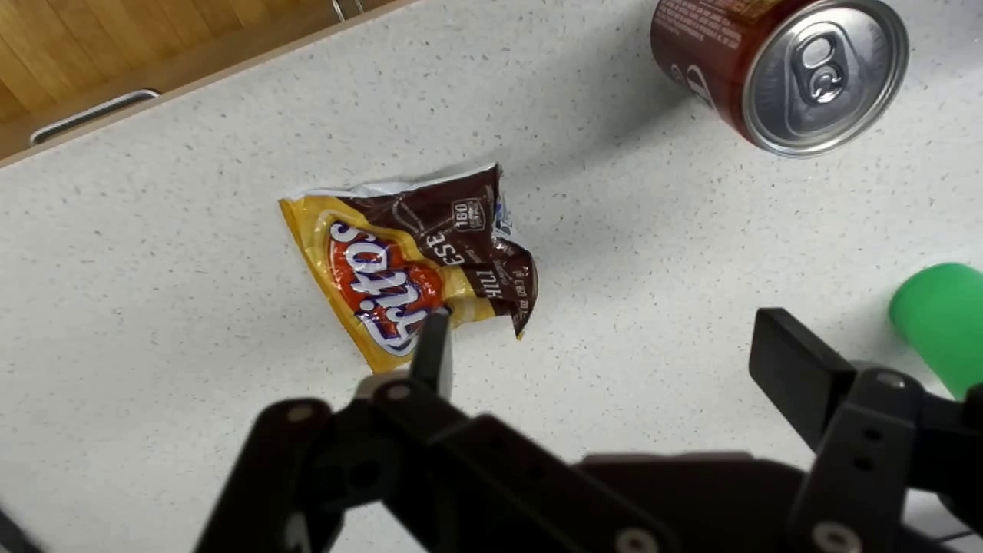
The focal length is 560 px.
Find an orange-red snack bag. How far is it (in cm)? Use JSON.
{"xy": [411, 250], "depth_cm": 30.5}
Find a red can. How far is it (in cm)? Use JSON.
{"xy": [793, 64], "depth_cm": 18.3}
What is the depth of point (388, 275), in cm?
32.2
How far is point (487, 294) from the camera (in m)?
0.30
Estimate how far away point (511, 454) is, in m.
0.09
